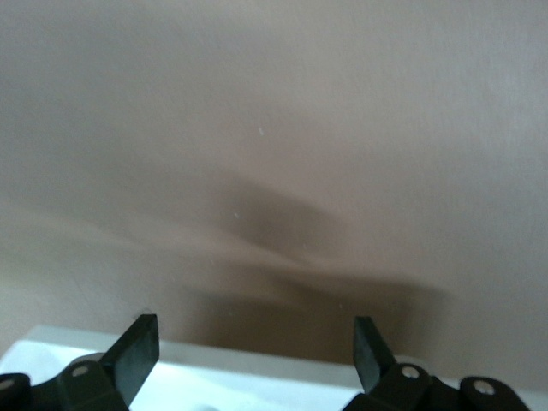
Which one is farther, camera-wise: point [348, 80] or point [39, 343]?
Point [39, 343]
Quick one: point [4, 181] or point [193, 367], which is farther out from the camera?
Point [4, 181]
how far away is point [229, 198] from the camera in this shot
21.0 centimetres
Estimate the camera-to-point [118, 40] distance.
18.3 centimetres
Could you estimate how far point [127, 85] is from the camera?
19.2 centimetres
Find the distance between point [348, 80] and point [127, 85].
12.6 centimetres
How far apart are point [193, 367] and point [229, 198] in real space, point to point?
10.7 centimetres
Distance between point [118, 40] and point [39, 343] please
21.1 centimetres
